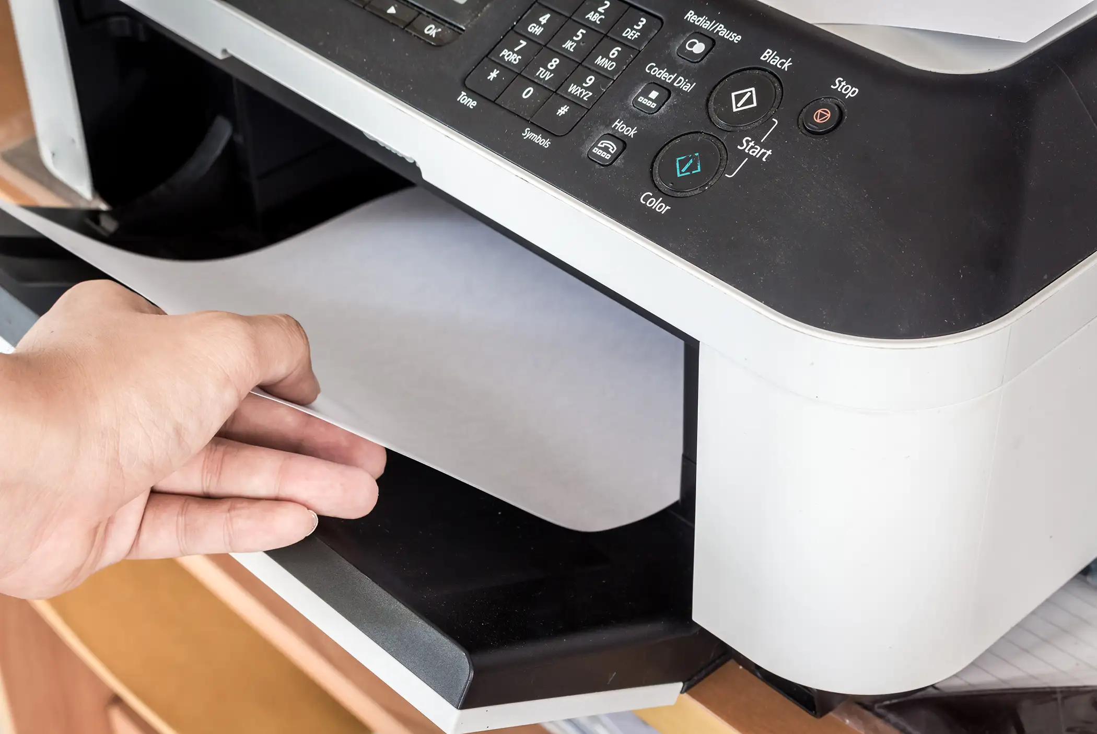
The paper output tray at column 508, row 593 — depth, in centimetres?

48.2 centimetres

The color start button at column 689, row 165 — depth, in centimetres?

43.5 centimetres

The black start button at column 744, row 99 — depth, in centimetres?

43.7 centimetres

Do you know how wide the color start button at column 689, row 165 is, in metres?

0.020 metres

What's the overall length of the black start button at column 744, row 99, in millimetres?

20 millimetres

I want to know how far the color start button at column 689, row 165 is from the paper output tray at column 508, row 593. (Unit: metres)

0.135 metres

